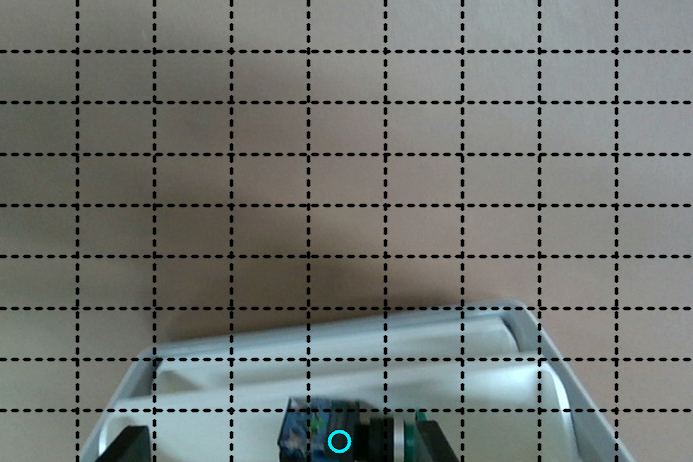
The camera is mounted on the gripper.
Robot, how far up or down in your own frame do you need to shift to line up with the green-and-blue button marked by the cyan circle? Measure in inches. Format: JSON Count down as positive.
{"down_in": 1.6}
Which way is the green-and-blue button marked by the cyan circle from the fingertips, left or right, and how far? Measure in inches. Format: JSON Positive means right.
{"right_in": 0.9}
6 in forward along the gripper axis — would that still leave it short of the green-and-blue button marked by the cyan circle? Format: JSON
{"answer": false}
